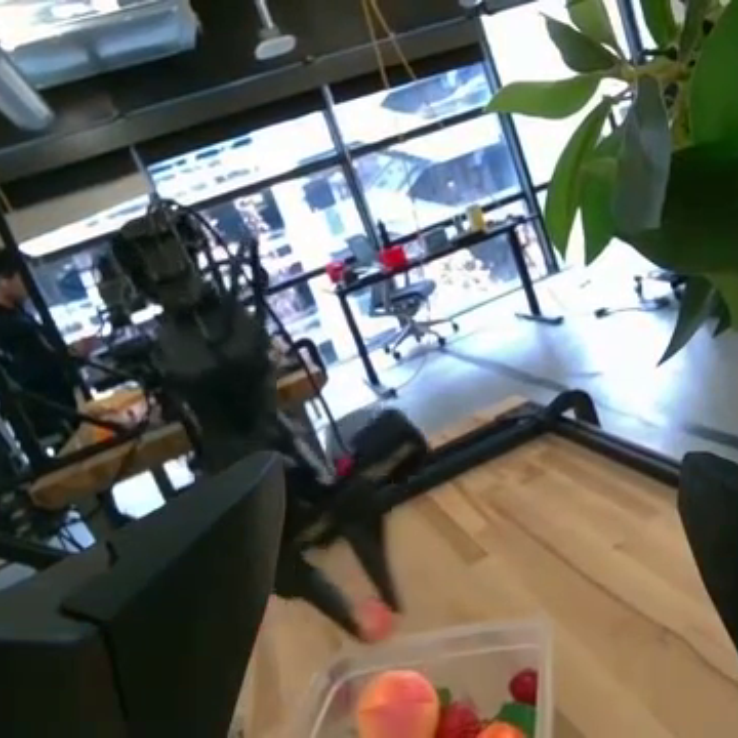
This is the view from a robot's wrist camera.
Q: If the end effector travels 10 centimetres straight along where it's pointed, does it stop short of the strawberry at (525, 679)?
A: Yep
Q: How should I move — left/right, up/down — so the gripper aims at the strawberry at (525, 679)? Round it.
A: 5 centimetres right, then 29 centimetres down
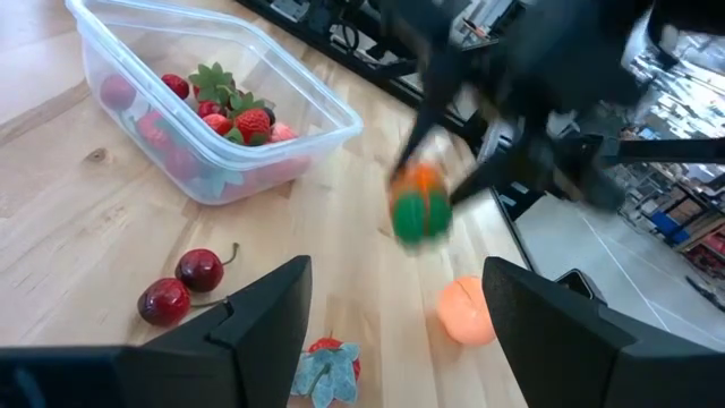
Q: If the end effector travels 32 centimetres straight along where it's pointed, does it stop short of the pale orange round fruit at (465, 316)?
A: Nope
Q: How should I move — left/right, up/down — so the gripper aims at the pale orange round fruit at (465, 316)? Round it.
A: 7 centimetres right, then 12 centimetres down
